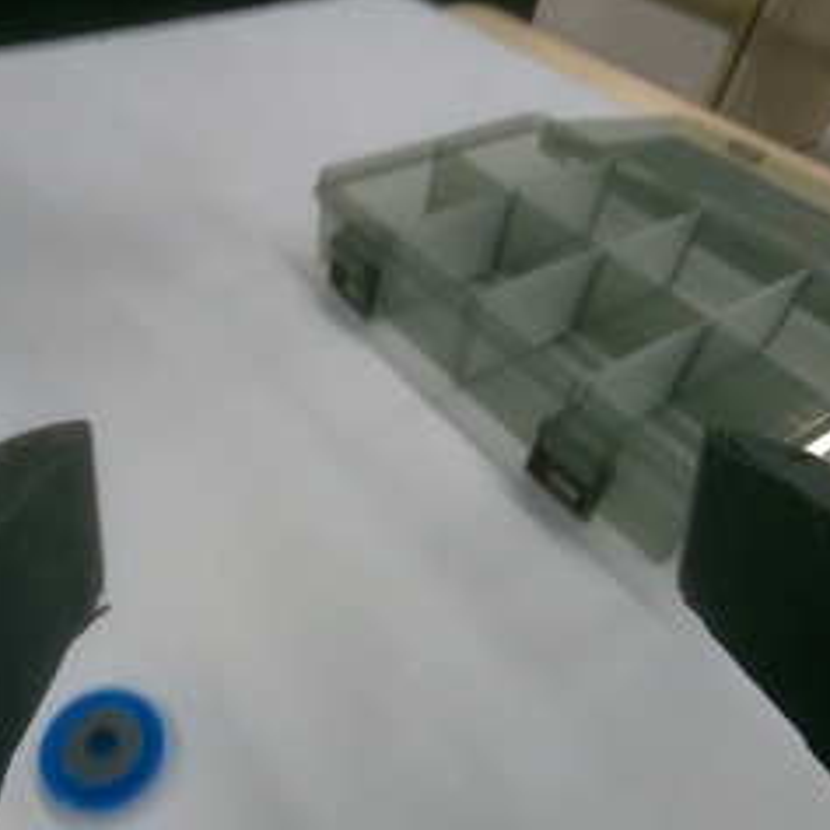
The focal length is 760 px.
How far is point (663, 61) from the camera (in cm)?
203.0
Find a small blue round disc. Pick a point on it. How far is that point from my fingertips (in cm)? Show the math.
Where the fingertips would meet: at (380, 468), depth ≈ 11.2 cm
Small blue round disc: at (103, 737), depth ≈ 18.7 cm
Ahead = object depth - fingertip depth = 18.7 - 11.2 = 7.5 cm
Right of the fingertips ≈ -6.2 cm
Down from the fingertips ≈ 7.2 cm
Total distance = √(ahead² + right² + down²) = √(7.5² + (-6.2)² + 7.2²) = 12.1 cm
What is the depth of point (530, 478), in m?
0.256
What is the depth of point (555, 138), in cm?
36.4
